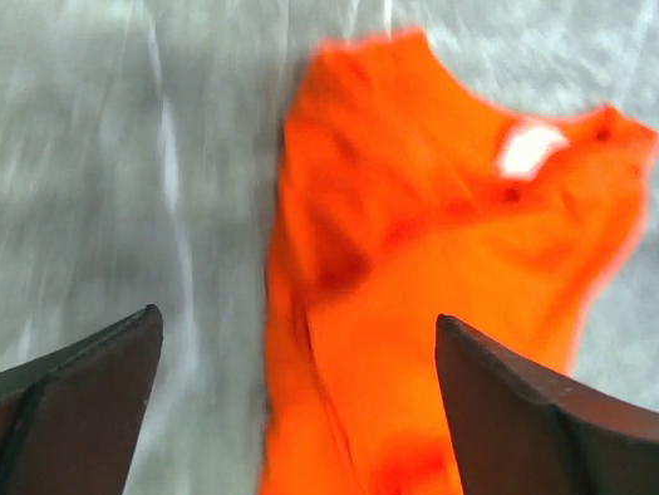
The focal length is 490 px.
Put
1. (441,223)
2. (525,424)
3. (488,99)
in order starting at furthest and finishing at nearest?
(488,99)
(441,223)
(525,424)

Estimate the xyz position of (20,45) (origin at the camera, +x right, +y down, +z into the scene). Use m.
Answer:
(-0.088, -0.057, 0.138)

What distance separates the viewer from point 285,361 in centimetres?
20.2

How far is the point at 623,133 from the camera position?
296 millimetres

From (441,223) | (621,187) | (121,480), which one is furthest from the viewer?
(621,187)

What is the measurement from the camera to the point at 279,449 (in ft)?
0.70

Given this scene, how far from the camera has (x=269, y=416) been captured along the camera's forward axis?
21.3cm

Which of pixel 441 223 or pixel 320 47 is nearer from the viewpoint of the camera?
pixel 320 47

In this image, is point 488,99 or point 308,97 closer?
point 308,97

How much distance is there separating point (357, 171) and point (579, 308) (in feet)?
0.61

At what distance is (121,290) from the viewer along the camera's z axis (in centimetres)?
16.7

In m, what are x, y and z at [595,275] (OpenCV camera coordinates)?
(0.160, 0.017, 0.297)

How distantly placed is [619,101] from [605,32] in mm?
46

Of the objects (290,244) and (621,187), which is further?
(621,187)

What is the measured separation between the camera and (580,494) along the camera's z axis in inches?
2.66

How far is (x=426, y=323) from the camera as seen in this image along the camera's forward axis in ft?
0.74

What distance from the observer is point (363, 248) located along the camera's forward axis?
20.4cm

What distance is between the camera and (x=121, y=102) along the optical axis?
155mm

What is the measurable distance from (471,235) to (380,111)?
0.247 feet

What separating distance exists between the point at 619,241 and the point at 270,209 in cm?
22.2

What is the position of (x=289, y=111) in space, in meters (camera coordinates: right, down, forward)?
(-0.015, -0.052, 0.188)

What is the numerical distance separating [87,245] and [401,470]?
17.8 cm

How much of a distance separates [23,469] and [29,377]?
0.67 inches
